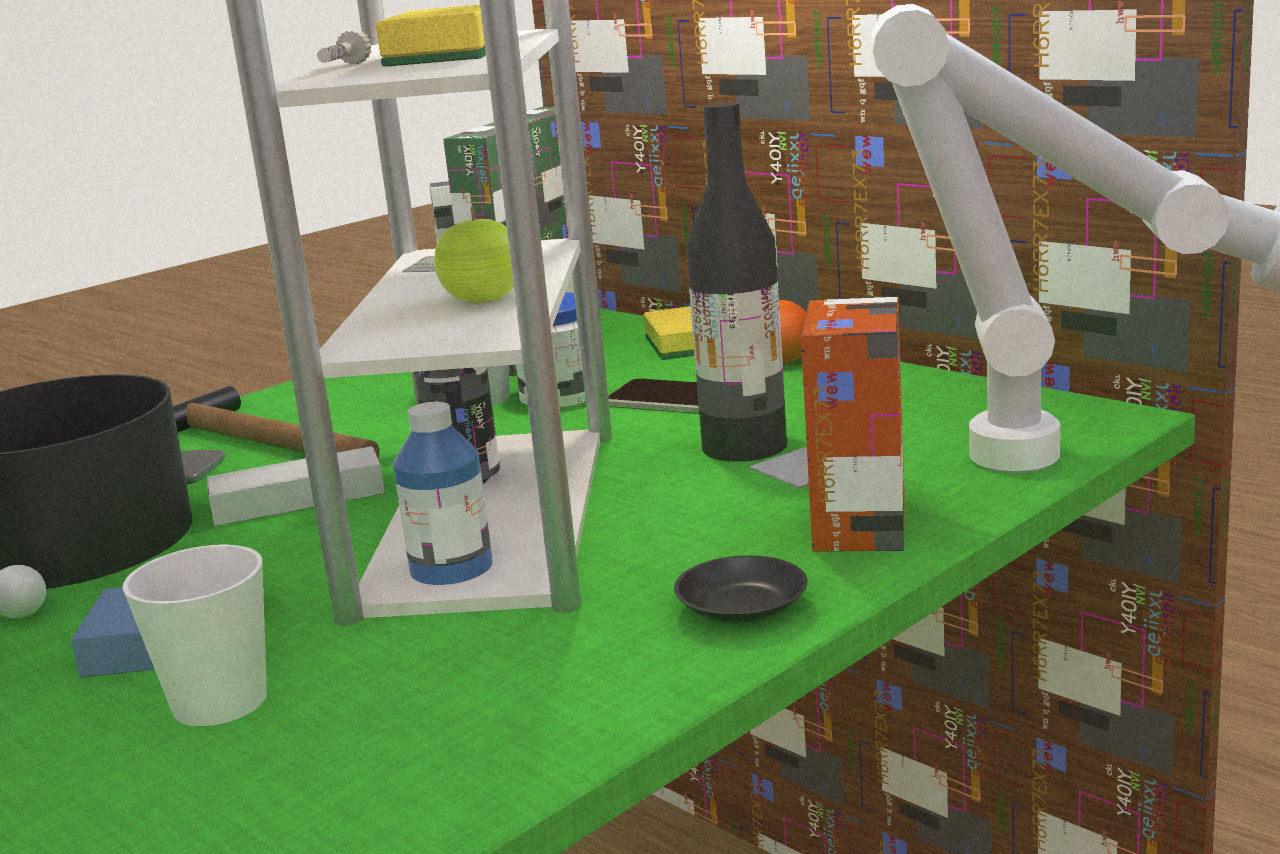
What's the actual width across the cup at (204, 631)?
a: 22.5 centimetres
b: 12.8 centimetres
c: 7.3 centimetres
d: 4.1 centimetres
c
Along its longest axis, how long is the cup at (204, 631)?
a: 11.6 centimetres
b: 36.9 centimetres
c: 20.7 centimetres
a
Along the viewing direction, how far away is the bolt at (347, 48)?
a: 62.4 centimetres
b: 104.8 centimetres
b
